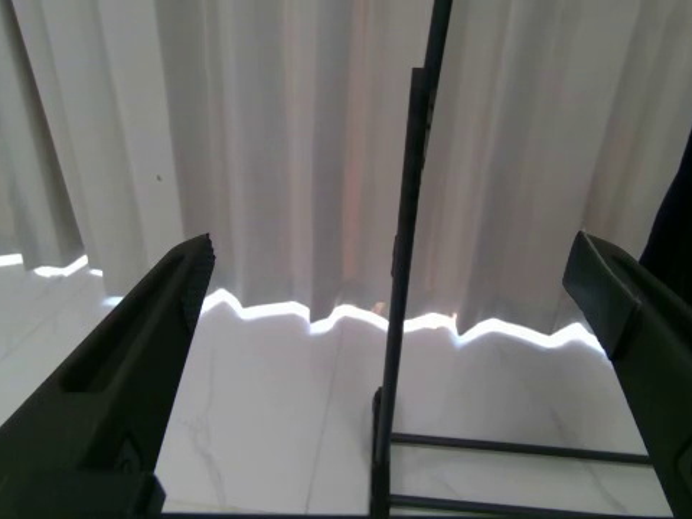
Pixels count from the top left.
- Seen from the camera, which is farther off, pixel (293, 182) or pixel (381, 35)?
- Pixel (293, 182)
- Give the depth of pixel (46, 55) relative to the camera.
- 42.4 in
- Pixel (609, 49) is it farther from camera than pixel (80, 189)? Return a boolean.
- False
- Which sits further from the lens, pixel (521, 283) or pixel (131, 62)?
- Pixel (521, 283)
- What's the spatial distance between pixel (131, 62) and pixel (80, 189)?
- 15.3 in
